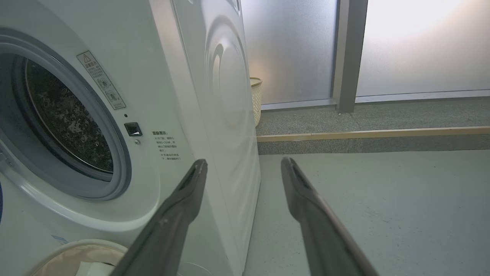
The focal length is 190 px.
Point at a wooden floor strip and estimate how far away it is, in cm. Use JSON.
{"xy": [422, 132], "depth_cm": 85.5}
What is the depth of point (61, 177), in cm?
43.0
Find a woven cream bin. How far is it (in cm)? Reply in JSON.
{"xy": [257, 93], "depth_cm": 97.6}
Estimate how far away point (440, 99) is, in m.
1.030
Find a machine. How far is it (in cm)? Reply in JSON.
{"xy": [126, 98], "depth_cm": 26.5}
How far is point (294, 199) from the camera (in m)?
0.088
